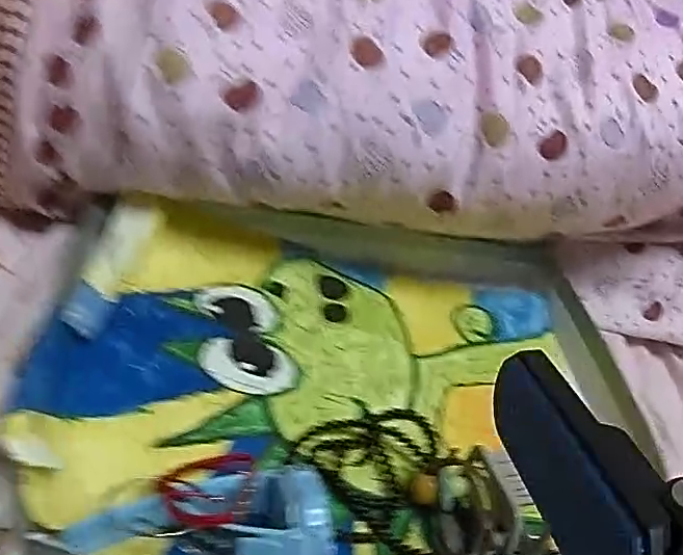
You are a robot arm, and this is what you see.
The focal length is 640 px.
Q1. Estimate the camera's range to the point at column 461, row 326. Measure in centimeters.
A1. 44.6

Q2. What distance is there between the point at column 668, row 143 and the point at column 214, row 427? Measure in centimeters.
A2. 31.9

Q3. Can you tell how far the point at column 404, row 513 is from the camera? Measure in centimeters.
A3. 31.7

